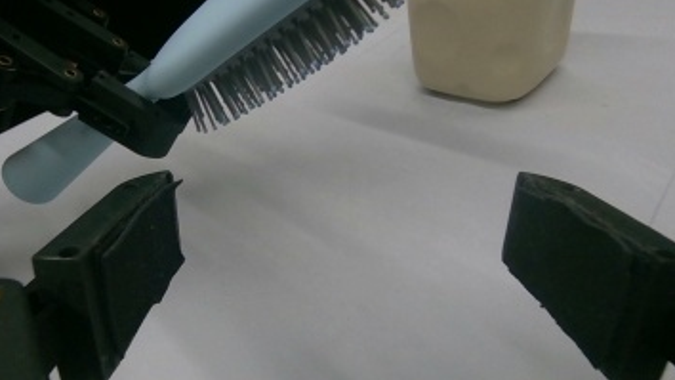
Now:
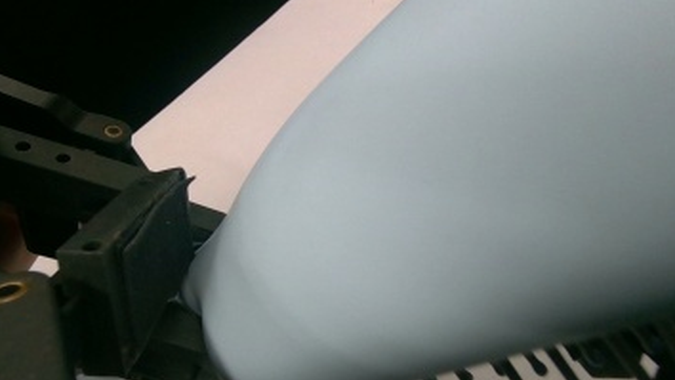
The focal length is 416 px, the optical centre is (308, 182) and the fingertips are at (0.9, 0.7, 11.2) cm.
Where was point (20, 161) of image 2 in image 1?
[47, 6]
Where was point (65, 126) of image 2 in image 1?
[72, 1]
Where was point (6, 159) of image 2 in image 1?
[40, 3]
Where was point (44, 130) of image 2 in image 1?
out of view
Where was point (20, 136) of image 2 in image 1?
out of view
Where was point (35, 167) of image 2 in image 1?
[55, 12]
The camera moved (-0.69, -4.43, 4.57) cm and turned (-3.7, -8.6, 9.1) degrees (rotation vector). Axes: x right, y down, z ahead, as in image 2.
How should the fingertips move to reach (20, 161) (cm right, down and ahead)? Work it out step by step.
Match in image 1: (47, 6)
Lens distortion: small
With the camera's turn undone = (47, 6) rotated by (3.7, 8.6, -9.1) degrees = (97, 26)
Shift in y = 26 − 161 = -135 px
Pixels from centre = 26 − 182 = -156 px
Depth = (focal length × move down − pixels from centre × move ahead) / shift = (416 × (-4.43) − (-156) × 4.57) / (-135) = (-1842.88 − (-712.92)) / (-135) = -1129.96 / (-135) = 8.4 cm
Right of the camera = (x − centre x) × depth / focal length = (20 − 308) × 8.4 / 416 = -5.8 cm
Down from the camera = (y − centre y) × depth / focal length = (161 − 182) × 8.4 / 416 = -0.4 cm
From the fingertips = (right, down, depth) − fingertips = (-5.8, -0.4, 8.4) − (0.9, 0.7, 11.2) = (-6.7, -1.1, -2.8) cm
Between the fingers? no
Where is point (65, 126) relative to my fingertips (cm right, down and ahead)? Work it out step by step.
Match in image 1: (72, 1)
Lens distortion: small
With the camera's turn undone = (72, 1) rotated by (3.7, 8.6, -9.1) degrees = (118, 17)
Shift in y = 17 − 126 = -109 px
Pixels from centre = 17 − 182 = -165 px
Depth = (focal length × move down − pixels from centre × move ahead) / shift = (416 × (-4.43) − (-165) × 4.57) / (-109) = (-1842.88 − (-754.05)) / (-109) = -1088.83 / (-109) = 10.0 cm
Right of the camera = (x − centre x) × depth / focal length = (65 − 308) × 10.0 / 416 = -5.8 cm
Down from the camera = (y − centre y) × depth / focal length = (126 − 182) × 10.0 / 416 = -1.3 cm
From the fingertips = (right, down, depth) − fingertips = (-5.8, -1.3, 10.0) − (0.9, 0.7, 11.2) = (-6.7, -2.0, -1.2) cm
Between the fingers? no
